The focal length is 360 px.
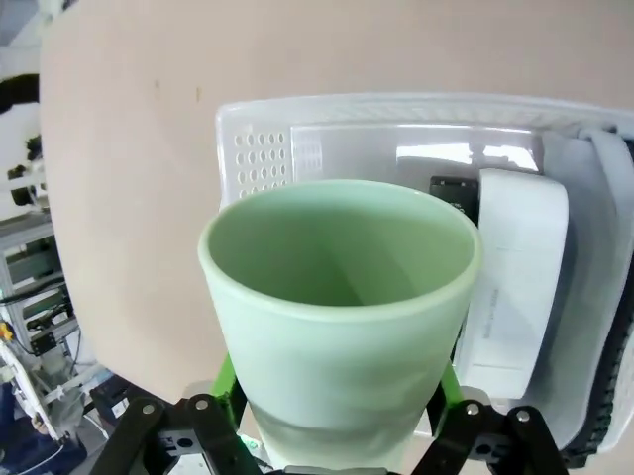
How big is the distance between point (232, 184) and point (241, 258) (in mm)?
120

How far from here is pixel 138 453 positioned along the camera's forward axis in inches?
2.95

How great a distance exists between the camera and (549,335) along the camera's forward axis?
0.590ft

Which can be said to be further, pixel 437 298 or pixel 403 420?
pixel 403 420

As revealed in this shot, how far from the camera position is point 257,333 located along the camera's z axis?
7.8 centimetres

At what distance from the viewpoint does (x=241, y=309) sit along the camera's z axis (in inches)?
3.00

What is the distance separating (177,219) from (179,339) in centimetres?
15.7

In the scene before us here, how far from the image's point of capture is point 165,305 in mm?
399

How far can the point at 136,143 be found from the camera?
1.135 ft

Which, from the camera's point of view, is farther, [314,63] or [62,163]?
[62,163]

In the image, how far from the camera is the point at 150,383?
483 millimetres

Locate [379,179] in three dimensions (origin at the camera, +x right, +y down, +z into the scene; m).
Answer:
(0.045, -0.048, 0.251)

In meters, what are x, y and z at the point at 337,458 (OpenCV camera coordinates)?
(0.006, 0.070, 0.103)

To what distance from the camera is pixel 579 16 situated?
15.5cm

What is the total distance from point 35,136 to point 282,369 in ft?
10.360

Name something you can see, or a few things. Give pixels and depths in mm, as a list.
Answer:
- grey pouch (603,198): 133 mm
- cup (337,287): 140 mm

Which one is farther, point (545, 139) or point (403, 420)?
point (545, 139)

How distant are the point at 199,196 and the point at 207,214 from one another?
1.9 centimetres
